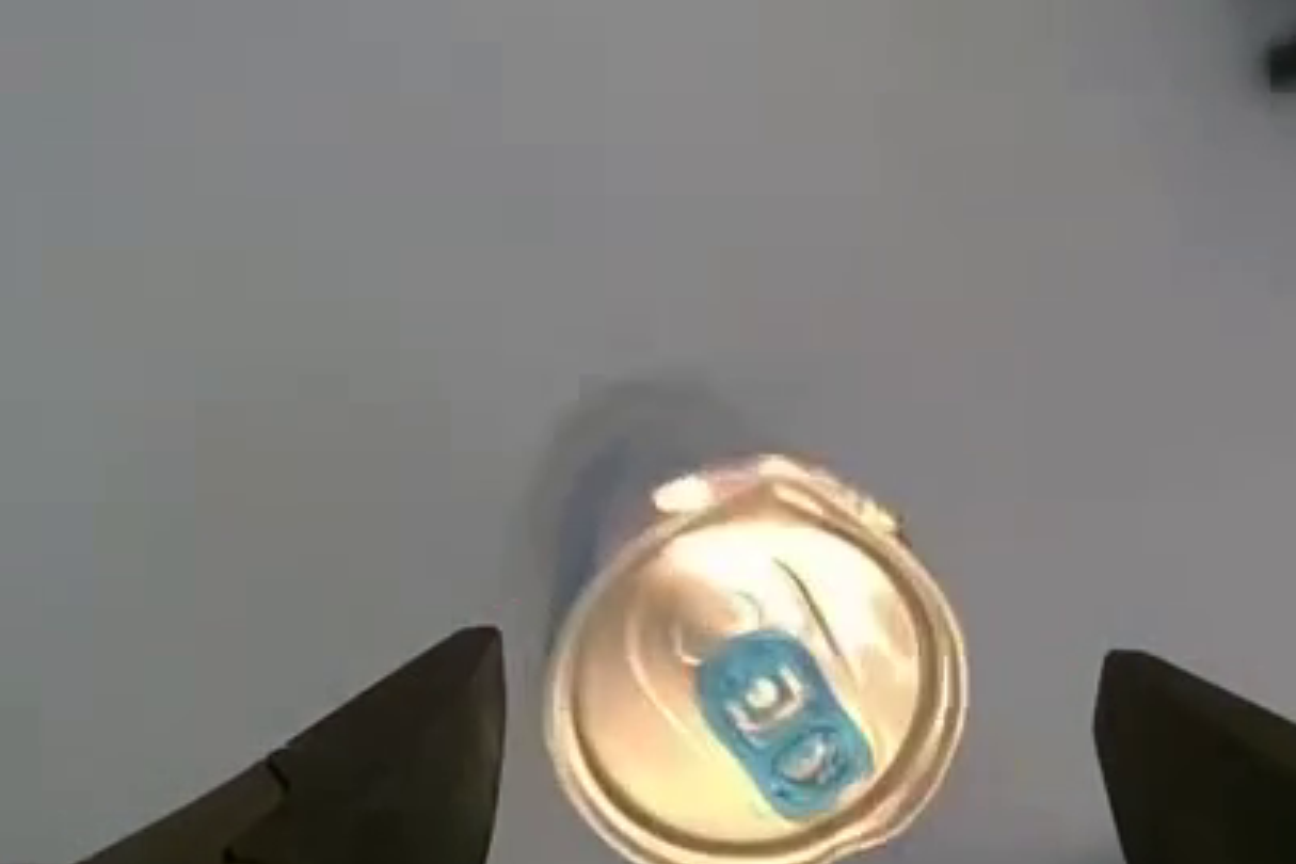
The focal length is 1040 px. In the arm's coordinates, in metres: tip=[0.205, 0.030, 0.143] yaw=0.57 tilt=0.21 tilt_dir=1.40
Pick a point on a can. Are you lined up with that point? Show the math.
Can: at (753, 712)
Going straight down, the gripper lands at: (796, 661)
Offset right in the image ≈ -0.004 m
Offset up in the image ≈ -0.006 m
Image right, in the arm's axes = (cos(yaw), sin(yaw)) = (cos(0.57), sin(0.57)) = (0.842, 0.540)
Image up, in the arm's axes = (-sin(yaw), cos(yaw)) = (-0.540, 0.842)
Move = offset right × image right + offset up × image up = -0.004 × (0.842, 0.540) + (-0.006) × (-0.540, 0.842) = (0.000, -0.007) m
New position = tip + move = (0.205, 0.030) + (0.000, -0.007) = (0.205, 0.023) m
Distance to move = √(0.000² + (-0.007)²) = 0.007 m
Lined up (within 0.02 m)? 0.007 < 0.02, so yes
